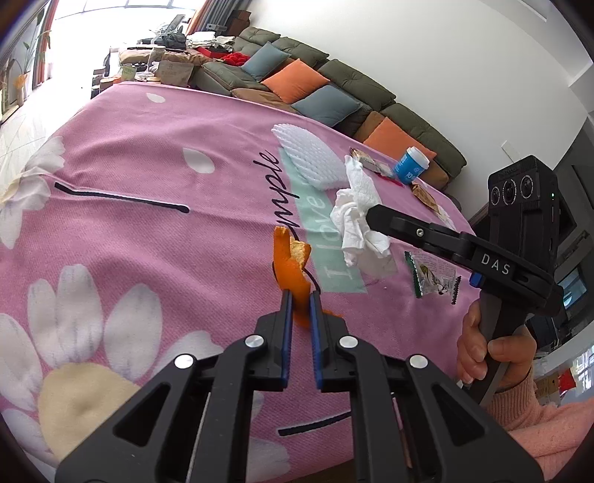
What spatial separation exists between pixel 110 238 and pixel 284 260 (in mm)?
119

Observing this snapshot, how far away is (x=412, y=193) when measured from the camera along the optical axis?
20.19 inches

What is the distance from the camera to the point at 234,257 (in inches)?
6.43

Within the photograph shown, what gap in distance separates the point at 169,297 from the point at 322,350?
9.6 cm

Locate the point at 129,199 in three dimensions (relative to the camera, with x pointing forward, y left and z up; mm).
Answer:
(138, 130, 31)

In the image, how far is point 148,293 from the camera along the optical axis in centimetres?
11.2

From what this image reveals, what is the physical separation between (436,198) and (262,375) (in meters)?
0.75

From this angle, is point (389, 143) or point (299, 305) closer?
point (299, 305)

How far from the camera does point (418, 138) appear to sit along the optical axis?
1592mm

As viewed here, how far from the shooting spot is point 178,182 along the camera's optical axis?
0.579 feet

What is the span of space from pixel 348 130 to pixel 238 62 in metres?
1.75

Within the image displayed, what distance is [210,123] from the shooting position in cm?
25.0

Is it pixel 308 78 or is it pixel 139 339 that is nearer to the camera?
pixel 139 339

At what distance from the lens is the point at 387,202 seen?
390 mm

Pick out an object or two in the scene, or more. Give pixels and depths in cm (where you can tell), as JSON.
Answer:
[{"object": "blue cup", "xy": [410, 165], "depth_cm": 49.4}, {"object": "white foam net", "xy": [310, 158]}, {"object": "green-edged clear wrapper", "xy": [434, 275]}, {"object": "pink cloth", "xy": [156, 156], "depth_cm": 17.7}]

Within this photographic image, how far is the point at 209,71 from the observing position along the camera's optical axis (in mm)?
1838

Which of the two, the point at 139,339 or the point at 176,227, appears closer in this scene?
the point at 139,339

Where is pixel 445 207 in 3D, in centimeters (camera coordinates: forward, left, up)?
(64.5, -49.2, 10.8)
